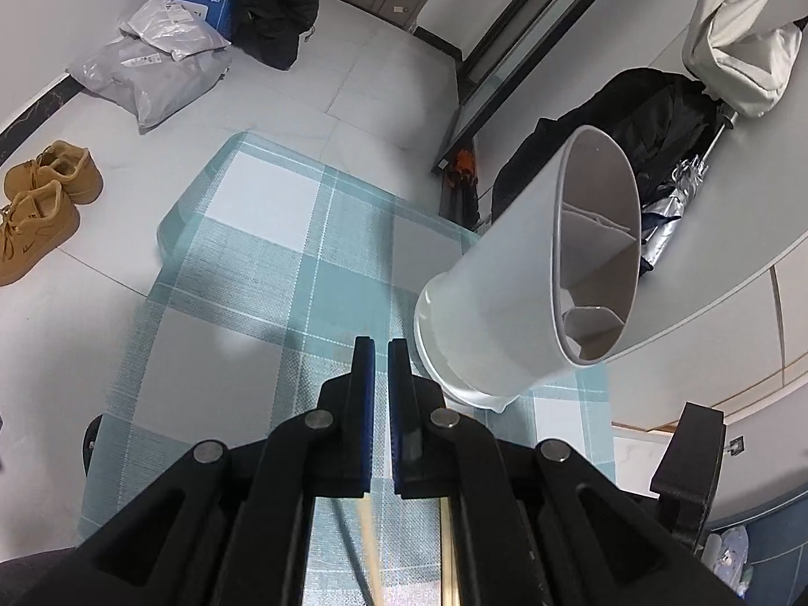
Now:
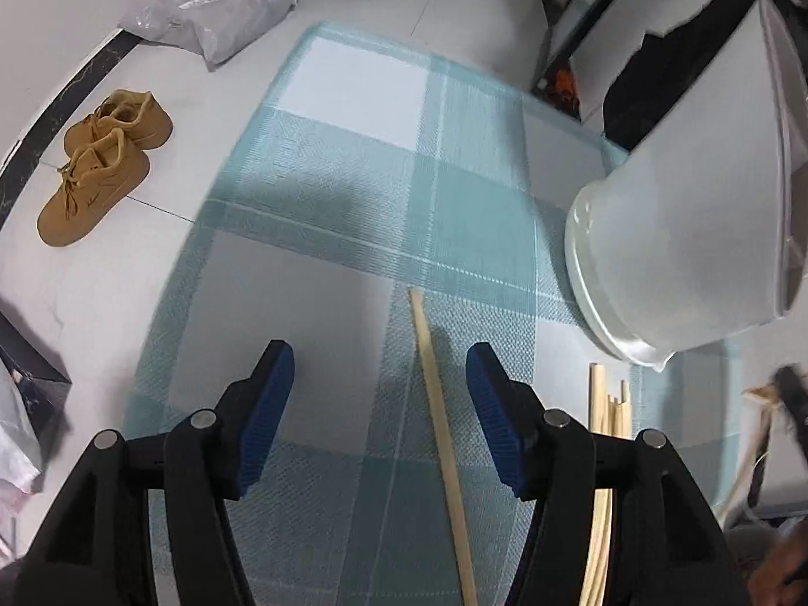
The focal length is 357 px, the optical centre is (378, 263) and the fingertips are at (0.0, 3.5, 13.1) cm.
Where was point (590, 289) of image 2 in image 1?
[430, 355]
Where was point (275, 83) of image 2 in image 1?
[203, 189]
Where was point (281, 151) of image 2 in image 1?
[206, 249]
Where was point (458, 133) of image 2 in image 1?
[337, 237]
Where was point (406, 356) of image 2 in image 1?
[290, 401]
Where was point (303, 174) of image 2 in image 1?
[220, 268]
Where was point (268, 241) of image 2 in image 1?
[198, 316]
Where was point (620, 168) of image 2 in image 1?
[456, 265]
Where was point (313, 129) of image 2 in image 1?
[229, 233]
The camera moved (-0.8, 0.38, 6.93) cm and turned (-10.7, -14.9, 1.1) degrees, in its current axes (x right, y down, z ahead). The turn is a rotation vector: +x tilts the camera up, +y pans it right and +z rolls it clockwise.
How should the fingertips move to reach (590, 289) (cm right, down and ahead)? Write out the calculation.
Same point in image 1: (430, 355)
Lens distortion: too large to triangulate
Depth by eye ≈ 15.2 cm
Right of the camera ≈ 10.4 cm
Down from the camera ≈ 1.3 cm
From the fingertips = (right, down, depth) - fingertips = (10.4, 1.3, 15.2) - (0.0, 3.5, 13.1) = (10.4, -2.2, 2.1) cm
Between the fingers? no
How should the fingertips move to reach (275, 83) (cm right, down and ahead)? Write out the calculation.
Same point in image 1: (203, 189)
Lens distortion: too large to triangulate
Depth by eye ≈ 16.7 cm
Right of the camera ≈ -5.5 cm
Down from the camera ≈ -9.6 cm
From the fingertips = (right, down, depth) - fingertips = (-5.5, -9.6, 16.7) - (0.0, 3.5, 13.1) = (-5.5, -13.1, 3.6) cm
Between the fingers? no
